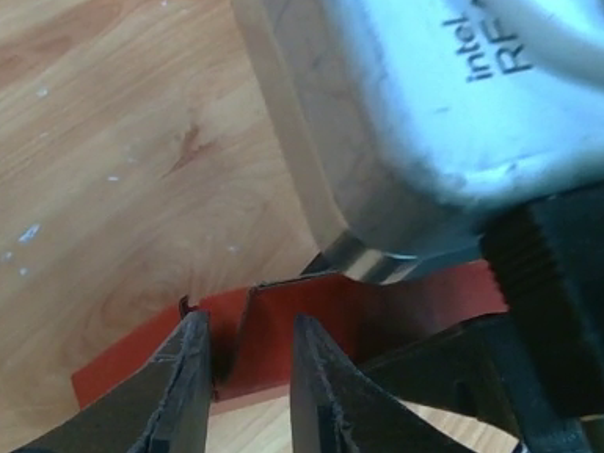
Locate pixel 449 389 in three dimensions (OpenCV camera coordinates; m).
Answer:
(0.031, 0.035, 0.147)

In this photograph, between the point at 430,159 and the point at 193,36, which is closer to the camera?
the point at 430,159

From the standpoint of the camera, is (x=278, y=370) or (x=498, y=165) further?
(x=278, y=370)

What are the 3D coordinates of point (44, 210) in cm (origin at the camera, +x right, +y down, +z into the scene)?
(-9.1, -0.6, 23.3)

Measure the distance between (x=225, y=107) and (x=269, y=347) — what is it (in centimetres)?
15.3

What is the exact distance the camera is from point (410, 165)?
0.164 ft

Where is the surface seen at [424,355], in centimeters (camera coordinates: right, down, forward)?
(2.6, 2.8, 14.8)

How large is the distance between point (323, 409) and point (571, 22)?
0.201ft

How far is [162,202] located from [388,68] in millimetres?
217

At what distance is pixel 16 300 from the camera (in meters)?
0.221

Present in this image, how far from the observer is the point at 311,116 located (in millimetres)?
63

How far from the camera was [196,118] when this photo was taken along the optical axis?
27.7 centimetres

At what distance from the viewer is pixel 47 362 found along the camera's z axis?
22.1 cm

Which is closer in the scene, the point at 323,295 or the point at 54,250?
the point at 323,295

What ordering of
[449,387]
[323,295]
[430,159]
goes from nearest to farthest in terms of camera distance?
[430,159] → [449,387] → [323,295]

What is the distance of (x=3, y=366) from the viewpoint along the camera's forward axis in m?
0.213

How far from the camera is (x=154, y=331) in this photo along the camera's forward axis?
6.76 inches

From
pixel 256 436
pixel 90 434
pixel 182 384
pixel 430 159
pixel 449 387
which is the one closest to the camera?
pixel 430 159

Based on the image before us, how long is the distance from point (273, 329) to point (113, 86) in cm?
14.5

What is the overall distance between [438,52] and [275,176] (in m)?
0.240

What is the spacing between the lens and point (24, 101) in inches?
9.43

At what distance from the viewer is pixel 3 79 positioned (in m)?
0.237
